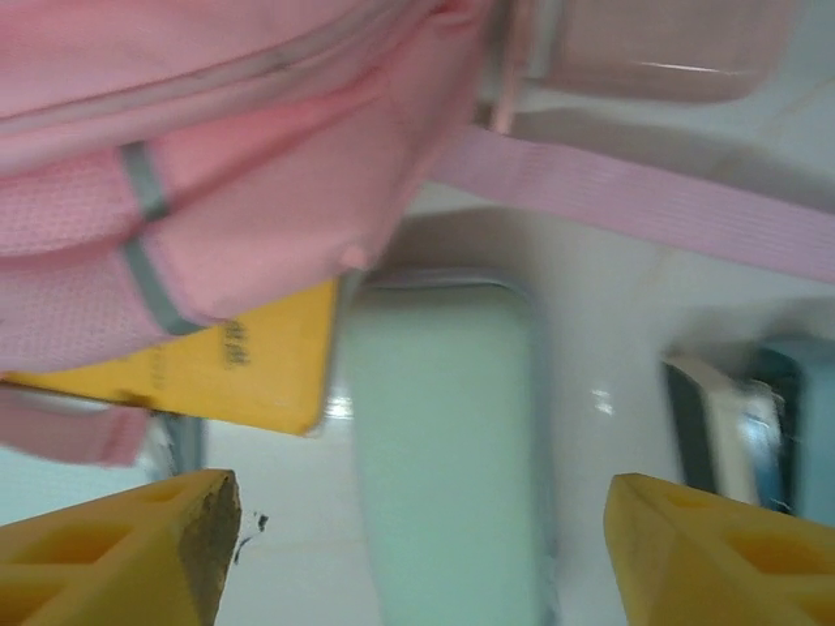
Where in the image do you see a pink strap, and how far from the camera (in centimetres)? Answer n/a if you can't see it.
(652, 202), 21cm

